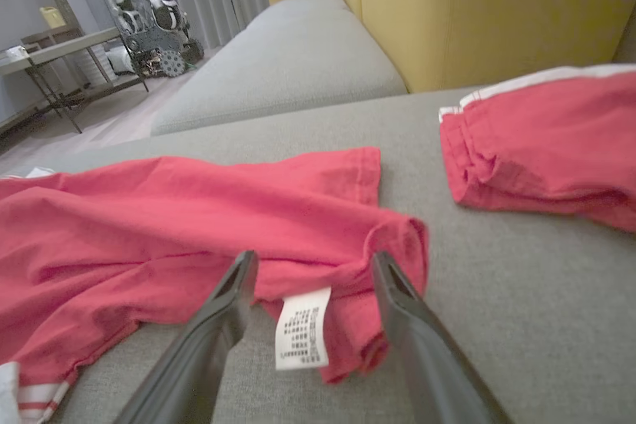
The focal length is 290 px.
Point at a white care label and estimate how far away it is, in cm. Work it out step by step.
Pixel: (301, 326)
Edge pixels: (301, 368), (304, 294)
Size in pixels = sqrt((304 - 301)^2 + (368 - 294)^2) = 74 px
Physical size: about 2.9 cm
Depth = focal length * physical size / size in pixels = 290 * 2.9 / 74 = 11.4 cm
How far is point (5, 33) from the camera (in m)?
2.081
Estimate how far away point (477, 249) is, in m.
0.175
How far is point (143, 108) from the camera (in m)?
1.924
